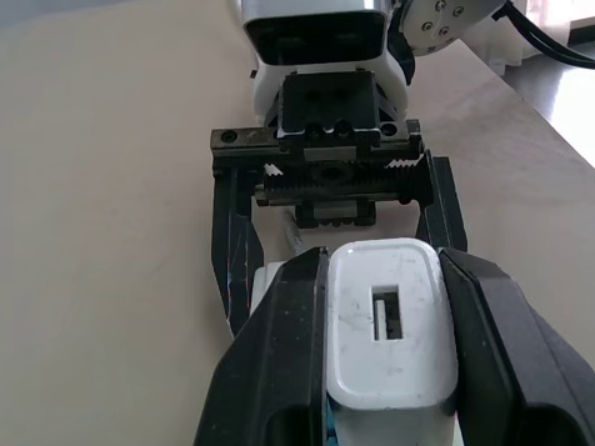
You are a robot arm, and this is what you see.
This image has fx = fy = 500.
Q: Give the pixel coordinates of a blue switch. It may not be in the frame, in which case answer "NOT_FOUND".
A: NOT_FOUND
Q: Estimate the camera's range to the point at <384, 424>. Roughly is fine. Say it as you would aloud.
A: seven centimetres
